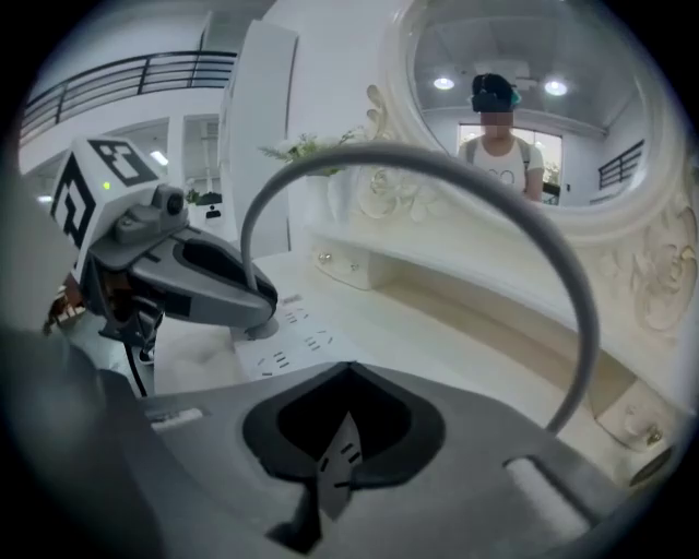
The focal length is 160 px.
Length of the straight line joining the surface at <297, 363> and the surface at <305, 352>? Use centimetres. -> approximately 1.2 cm
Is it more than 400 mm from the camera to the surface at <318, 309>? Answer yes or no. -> no
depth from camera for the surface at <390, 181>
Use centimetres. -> approximately 28.0 cm
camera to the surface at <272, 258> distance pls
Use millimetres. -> approximately 423 mm
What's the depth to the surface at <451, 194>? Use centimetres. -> approximately 21.8 cm
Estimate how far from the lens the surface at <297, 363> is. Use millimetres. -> approximately 127 mm
